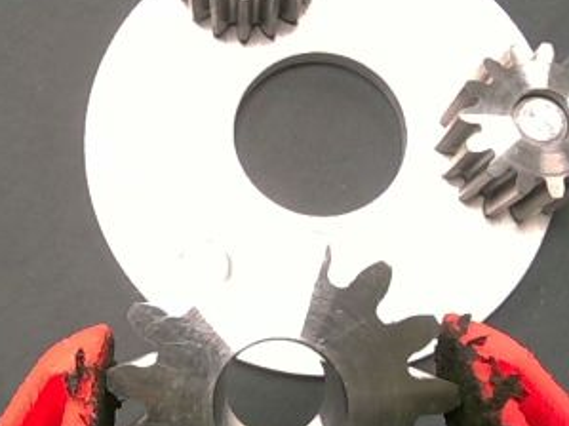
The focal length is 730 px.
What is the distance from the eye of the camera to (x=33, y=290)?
0.207 meters

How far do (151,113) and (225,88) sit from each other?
0.024 meters

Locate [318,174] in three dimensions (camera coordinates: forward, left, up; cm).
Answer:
(22.0, -1.0, 1.2)

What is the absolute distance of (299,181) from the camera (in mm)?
219

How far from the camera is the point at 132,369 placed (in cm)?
8.6

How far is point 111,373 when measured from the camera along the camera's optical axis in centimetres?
8.6

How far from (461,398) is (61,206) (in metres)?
0.152

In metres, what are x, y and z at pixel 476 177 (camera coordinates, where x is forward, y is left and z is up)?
(0.201, -0.051, 0.010)

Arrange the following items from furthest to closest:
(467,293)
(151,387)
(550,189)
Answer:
1. (467,293)
2. (550,189)
3. (151,387)

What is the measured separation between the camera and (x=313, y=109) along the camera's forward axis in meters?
0.225

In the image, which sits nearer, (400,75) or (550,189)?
(550,189)

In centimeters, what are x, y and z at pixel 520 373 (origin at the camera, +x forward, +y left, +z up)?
(8.3, -2.5, -1.7)

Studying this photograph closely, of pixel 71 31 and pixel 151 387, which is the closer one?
pixel 151 387

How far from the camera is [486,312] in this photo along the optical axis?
8.28 inches

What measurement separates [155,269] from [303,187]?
50 mm

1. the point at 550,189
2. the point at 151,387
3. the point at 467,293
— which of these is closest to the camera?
the point at 151,387

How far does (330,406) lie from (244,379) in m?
0.113

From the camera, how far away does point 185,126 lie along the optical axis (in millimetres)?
215

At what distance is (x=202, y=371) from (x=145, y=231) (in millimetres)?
126

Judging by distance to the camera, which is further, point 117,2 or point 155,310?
point 117,2

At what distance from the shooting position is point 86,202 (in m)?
0.213

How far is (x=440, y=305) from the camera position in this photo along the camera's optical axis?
0.209 metres

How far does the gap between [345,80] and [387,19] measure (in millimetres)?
23
